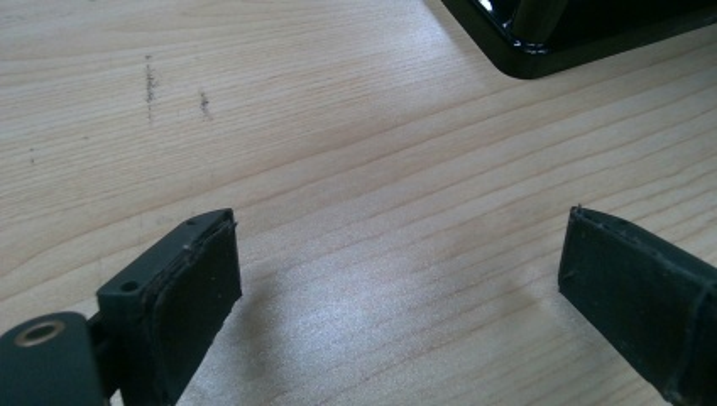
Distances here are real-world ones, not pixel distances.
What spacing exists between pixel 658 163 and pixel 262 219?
0.138m

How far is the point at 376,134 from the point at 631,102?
0.101 meters

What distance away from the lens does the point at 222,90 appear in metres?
0.149

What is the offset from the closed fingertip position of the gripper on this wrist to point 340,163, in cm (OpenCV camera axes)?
(-1.6, -2.2, 1.7)

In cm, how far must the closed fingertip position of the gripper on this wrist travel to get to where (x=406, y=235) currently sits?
0.7

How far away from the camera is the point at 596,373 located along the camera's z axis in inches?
3.77

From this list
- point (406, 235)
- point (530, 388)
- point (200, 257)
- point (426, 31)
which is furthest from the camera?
point (426, 31)

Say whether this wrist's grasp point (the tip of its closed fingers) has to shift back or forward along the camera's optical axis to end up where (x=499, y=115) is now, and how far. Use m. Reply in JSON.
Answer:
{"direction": "forward", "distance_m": 0.026}

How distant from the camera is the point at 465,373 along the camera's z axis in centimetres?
9.6

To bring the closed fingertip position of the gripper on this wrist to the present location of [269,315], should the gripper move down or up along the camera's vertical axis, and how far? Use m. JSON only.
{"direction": "down", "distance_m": 0.025}

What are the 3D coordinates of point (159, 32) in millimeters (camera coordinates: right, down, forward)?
(-92, -78, 168)

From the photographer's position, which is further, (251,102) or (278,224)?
(251,102)

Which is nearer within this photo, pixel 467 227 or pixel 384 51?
pixel 467 227

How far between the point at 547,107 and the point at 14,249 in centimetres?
19.1

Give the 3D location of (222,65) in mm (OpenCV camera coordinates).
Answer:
(-58, -59, 156)

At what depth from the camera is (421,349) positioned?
0.100m

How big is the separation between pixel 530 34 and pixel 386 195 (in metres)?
0.084

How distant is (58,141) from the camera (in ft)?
0.452

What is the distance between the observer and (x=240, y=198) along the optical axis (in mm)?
124

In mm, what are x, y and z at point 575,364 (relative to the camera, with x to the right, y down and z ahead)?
(58, 43, 97)

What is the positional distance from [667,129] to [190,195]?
17.4cm

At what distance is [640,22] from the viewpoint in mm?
147

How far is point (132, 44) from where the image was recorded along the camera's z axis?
164mm

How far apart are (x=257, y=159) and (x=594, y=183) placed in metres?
0.117

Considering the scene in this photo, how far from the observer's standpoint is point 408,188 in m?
0.125

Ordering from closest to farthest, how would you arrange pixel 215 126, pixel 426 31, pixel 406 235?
pixel 406 235 → pixel 215 126 → pixel 426 31

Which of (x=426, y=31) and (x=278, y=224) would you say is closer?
(x=278, y=224)
